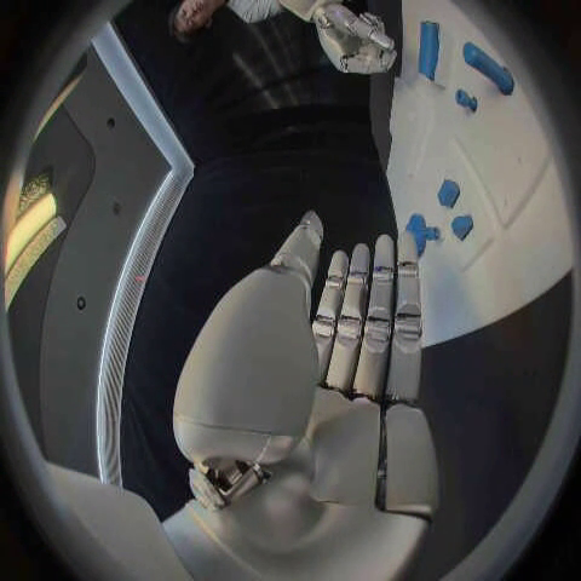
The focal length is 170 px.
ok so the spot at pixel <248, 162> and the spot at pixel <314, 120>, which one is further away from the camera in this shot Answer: The spot at pixel <248, 162>
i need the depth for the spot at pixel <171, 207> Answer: About 1.175 m
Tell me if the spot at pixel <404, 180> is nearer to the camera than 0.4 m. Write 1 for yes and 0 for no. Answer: 1
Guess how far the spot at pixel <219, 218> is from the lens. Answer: About 0.956 m
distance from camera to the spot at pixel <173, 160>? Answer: About 1.150 m
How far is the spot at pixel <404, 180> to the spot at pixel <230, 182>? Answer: About 1.156 m
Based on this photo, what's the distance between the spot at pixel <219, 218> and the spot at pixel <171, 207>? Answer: About 0.703 m
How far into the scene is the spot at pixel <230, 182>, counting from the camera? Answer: About 1.060 m
